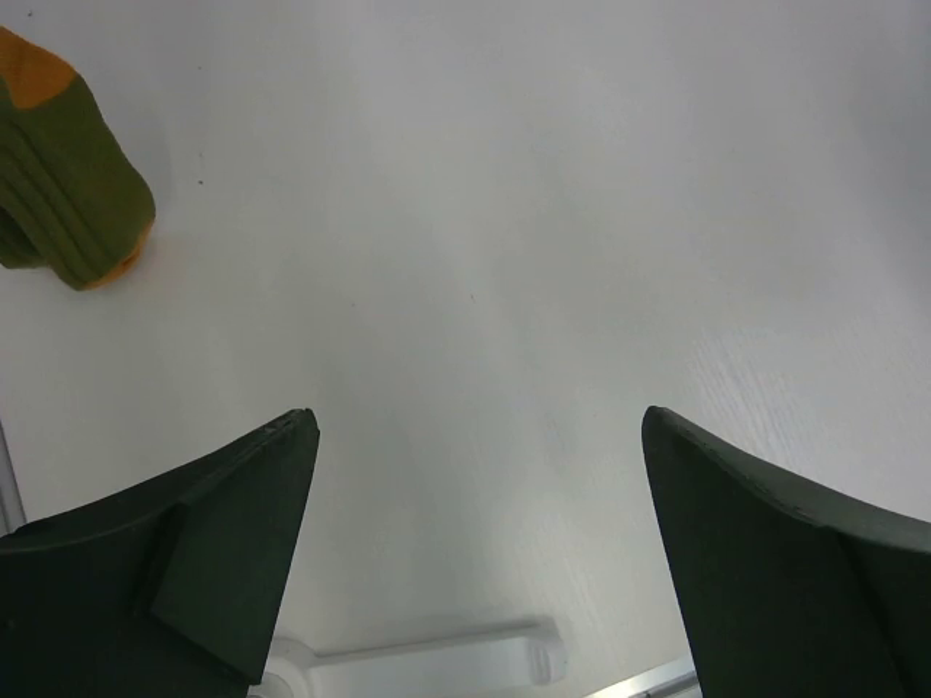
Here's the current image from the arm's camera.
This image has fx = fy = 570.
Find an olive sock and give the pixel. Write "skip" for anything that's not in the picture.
(66, 175)

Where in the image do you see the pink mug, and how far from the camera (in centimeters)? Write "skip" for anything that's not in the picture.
skip

